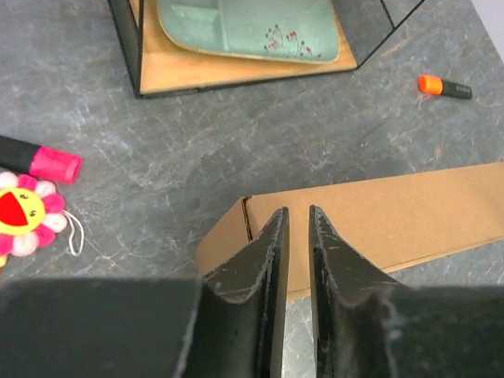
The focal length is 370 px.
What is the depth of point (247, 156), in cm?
41.2
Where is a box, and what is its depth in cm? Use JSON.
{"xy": [403, 221], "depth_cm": 24.0}
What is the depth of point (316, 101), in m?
0.476
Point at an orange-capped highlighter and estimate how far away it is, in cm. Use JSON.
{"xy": [432, 85], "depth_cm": 55.8}
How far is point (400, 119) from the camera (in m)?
0.529
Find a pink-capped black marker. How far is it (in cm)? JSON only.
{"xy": [22, 157], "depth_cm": 30.8}
